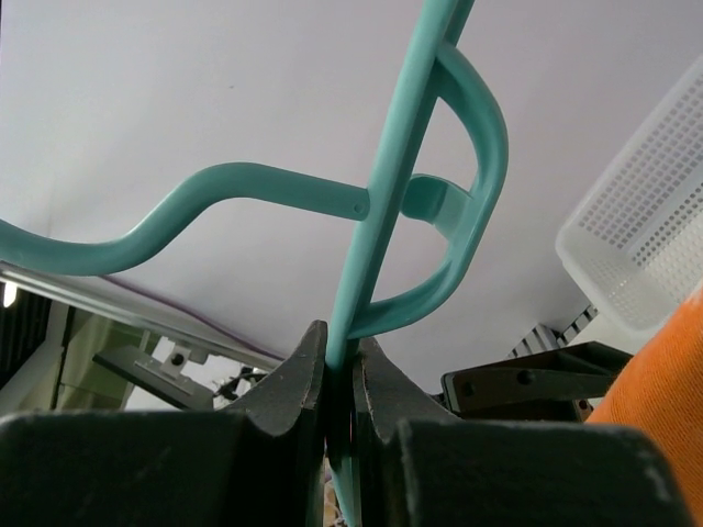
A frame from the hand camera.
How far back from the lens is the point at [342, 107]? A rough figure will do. Maybe 58cm.
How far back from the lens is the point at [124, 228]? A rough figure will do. Maybe 69cm.
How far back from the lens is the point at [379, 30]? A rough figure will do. Maybe 53cm.
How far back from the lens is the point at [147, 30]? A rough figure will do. Maybe 53cm.
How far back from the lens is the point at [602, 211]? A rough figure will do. Maybe 65cm.
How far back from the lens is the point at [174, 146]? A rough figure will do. Maybe 62cm.
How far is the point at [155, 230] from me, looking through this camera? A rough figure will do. 10cm from the camera.
